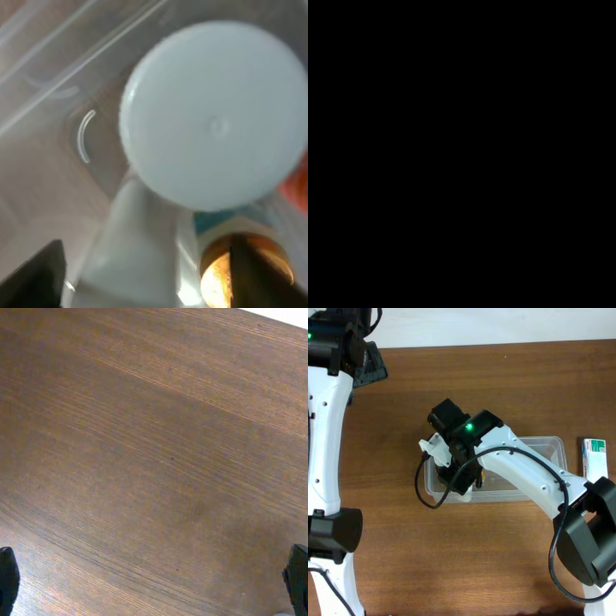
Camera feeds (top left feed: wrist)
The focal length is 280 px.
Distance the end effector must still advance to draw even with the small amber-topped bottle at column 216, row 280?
The small amber-topped bottle at column 216, row 280: 1.4 cm.
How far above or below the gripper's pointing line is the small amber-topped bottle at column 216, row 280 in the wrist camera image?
Looks like 2.8 cm down.
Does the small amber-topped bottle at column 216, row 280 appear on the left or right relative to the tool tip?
It's right for the small amber-topped bottle at column 216, row 280.
